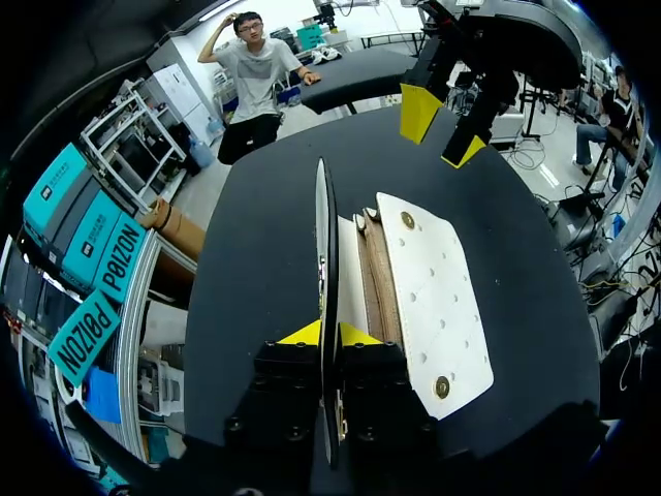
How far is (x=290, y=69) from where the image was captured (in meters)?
1.044

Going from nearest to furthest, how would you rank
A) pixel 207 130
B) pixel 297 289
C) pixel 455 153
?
pixel 455 153 → pixel 297 289 → pixel 207 130

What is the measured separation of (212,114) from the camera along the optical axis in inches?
134.50

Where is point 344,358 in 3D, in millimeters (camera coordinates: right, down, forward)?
(6, 45, 80)

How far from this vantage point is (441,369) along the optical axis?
0.408 feet

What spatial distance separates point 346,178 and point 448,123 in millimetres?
314

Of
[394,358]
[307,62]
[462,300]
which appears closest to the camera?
[394,358]

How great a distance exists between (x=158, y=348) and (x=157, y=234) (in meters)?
0.718

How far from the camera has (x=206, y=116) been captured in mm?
3291

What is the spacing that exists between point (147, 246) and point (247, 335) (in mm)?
732

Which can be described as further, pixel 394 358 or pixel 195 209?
pixel 195 209

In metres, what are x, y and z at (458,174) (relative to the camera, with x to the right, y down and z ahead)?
(0.233, -0.131, 0.335)

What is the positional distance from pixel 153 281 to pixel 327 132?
1424 mm

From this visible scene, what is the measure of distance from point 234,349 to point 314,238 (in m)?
0.226

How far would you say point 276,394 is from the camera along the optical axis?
0.064 metres

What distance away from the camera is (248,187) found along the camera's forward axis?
52.3 cm

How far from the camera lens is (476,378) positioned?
0.432 ft

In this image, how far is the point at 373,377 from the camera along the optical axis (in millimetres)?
72

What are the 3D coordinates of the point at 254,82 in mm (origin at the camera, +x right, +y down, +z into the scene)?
(-505, -1093, 1095)

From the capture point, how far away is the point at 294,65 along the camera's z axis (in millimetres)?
1025

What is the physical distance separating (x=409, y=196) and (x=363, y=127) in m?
0.286

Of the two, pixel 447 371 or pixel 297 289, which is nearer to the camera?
pixel 447 371

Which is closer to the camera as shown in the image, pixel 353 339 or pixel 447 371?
pixel 353 339
